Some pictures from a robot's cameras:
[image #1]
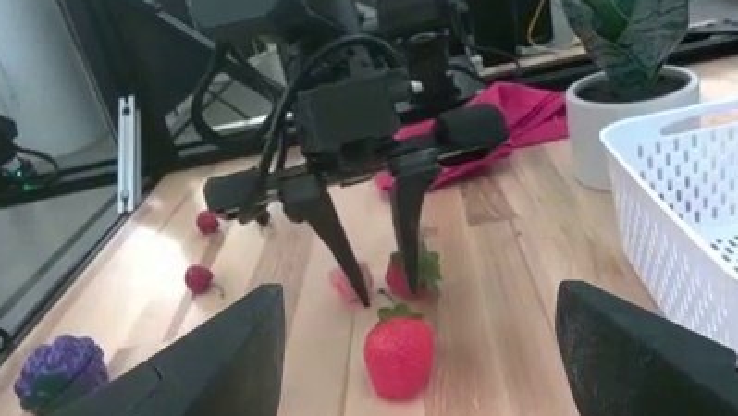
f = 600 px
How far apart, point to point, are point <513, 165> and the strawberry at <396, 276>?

21.3 cm

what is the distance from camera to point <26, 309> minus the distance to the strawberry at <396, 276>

10.7 cm

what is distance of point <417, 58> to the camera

71.6 cm

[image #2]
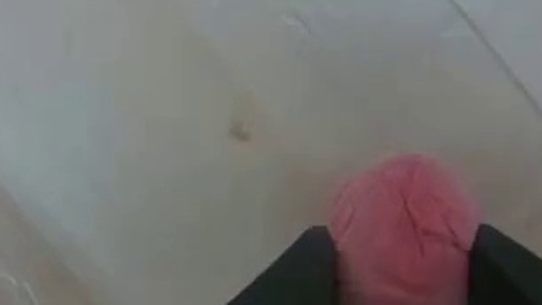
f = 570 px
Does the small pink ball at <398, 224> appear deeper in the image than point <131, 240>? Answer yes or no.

No

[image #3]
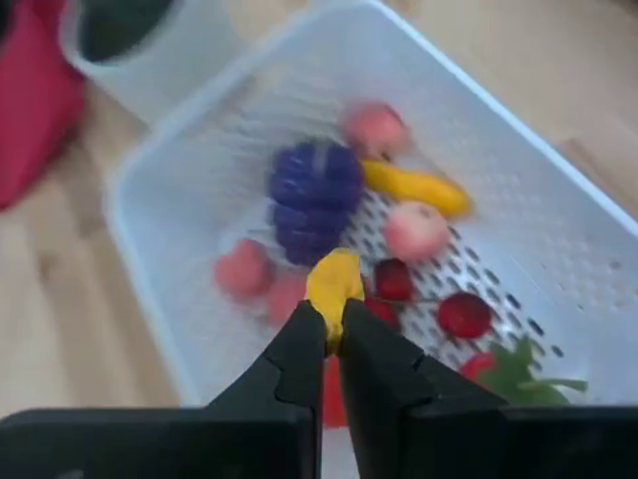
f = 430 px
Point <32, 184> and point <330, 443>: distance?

30.9 cm

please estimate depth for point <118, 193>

19.3 cm

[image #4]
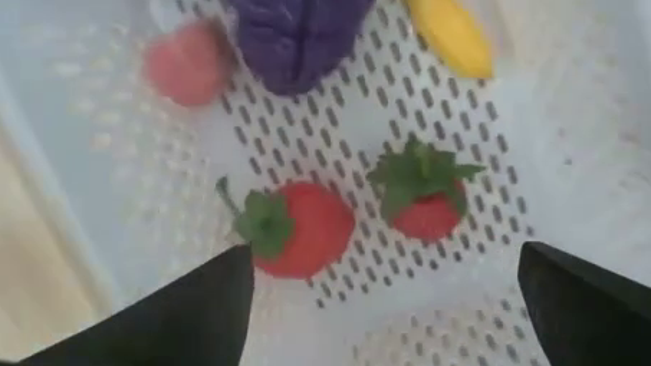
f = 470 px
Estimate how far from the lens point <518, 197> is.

20.1 cm

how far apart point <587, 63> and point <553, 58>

1.4 cm

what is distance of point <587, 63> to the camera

15.8 cm

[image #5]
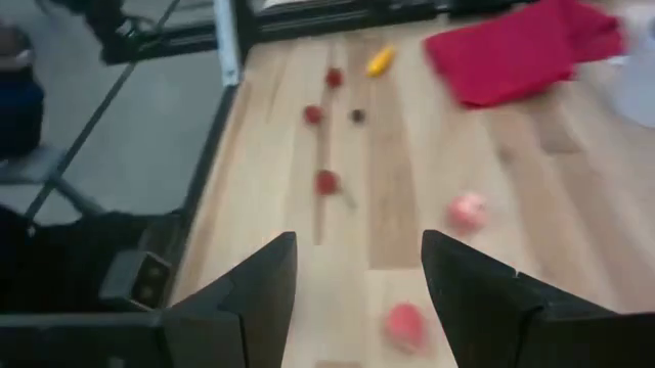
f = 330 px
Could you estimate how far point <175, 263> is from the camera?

32.3 cm

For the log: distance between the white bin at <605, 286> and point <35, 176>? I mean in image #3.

38.5 cm

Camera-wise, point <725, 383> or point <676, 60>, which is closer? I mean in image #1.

Point <725, 383>

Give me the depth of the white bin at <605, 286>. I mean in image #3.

17.1 cm

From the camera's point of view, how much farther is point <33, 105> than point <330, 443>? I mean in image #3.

11.1 cm

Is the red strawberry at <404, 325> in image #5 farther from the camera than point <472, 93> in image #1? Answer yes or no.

No

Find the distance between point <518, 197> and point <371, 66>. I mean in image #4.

8.5 cm

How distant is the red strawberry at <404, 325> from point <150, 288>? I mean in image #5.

21.1 cm

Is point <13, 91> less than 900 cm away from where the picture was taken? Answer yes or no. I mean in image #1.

Yes

